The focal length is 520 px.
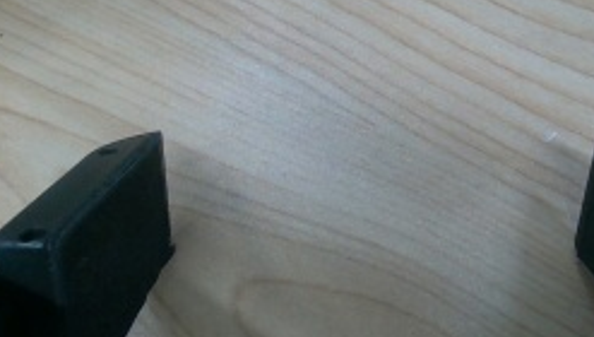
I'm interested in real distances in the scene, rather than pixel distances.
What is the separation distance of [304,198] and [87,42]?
6.6 cm

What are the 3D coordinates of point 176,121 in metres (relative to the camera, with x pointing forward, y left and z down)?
(0.115, 0.026, -0.010)

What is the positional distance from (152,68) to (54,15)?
3.2 centimetres

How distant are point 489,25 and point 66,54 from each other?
0.331 ft

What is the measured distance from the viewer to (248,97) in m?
0.117

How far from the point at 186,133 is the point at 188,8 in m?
0.035

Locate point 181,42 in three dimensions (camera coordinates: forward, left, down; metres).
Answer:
(0.124, 0.027, -0.030)

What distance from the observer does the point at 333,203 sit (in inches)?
4.14

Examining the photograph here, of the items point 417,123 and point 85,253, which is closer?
point 85,253

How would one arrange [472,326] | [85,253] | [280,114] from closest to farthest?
1. [85,253]
2. [472,326]
3. [280,114]

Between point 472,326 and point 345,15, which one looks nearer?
point 472,326

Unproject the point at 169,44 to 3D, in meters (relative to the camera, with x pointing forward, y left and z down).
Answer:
(0.124, 0.030, -0.029)

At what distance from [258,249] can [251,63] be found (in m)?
0.044

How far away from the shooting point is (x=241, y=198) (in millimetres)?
107

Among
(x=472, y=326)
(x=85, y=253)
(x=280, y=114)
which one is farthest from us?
(x=280, y=114)

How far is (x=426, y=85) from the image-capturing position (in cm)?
11.5

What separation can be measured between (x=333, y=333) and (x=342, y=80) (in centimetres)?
5.4

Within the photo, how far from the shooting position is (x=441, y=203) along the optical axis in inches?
4.08

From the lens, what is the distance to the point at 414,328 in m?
0.094

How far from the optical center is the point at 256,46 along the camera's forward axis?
123 millimetres

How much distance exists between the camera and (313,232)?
103 millimetres

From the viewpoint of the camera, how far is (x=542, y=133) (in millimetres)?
109

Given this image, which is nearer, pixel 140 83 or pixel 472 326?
pixel 472 326
